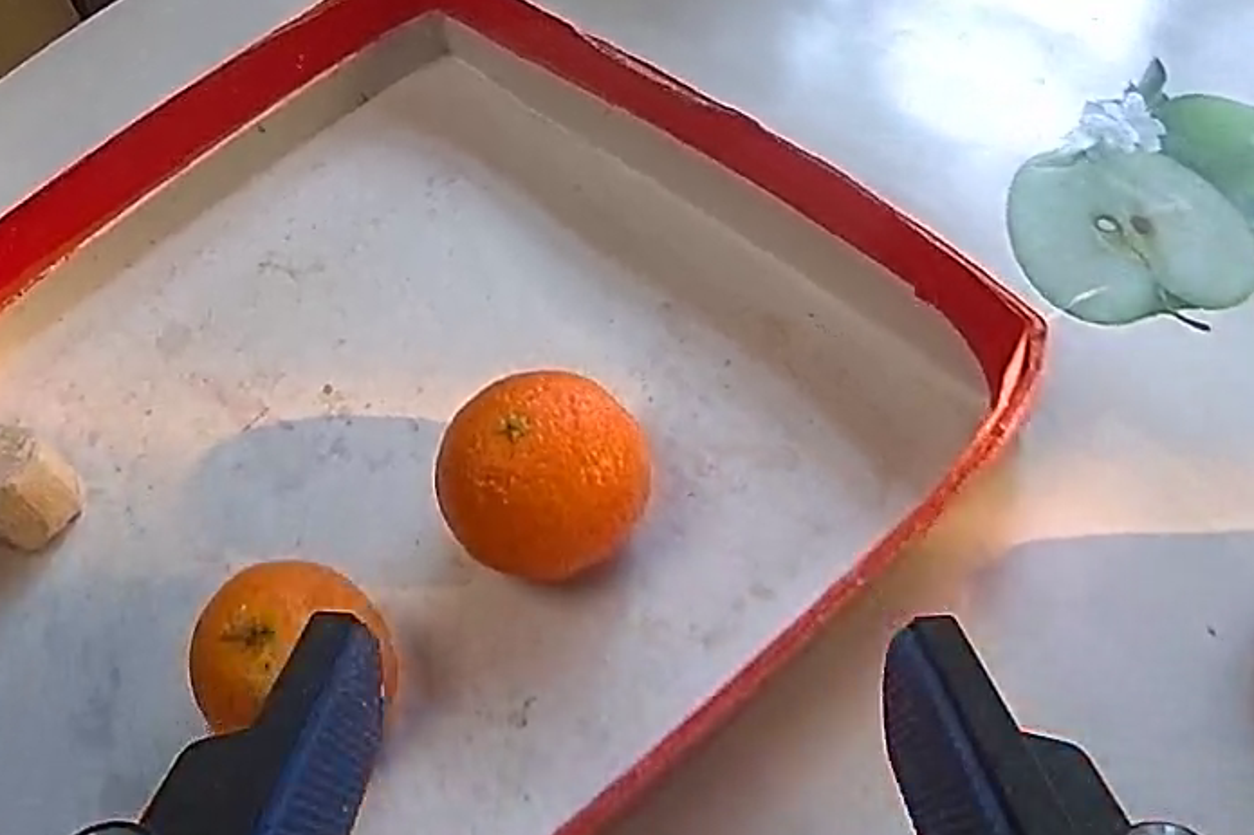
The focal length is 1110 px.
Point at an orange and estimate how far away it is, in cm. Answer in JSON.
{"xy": [542, 464], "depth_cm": 17.8}
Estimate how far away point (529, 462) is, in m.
0.178
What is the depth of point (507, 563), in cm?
18.5
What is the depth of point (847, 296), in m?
0.225
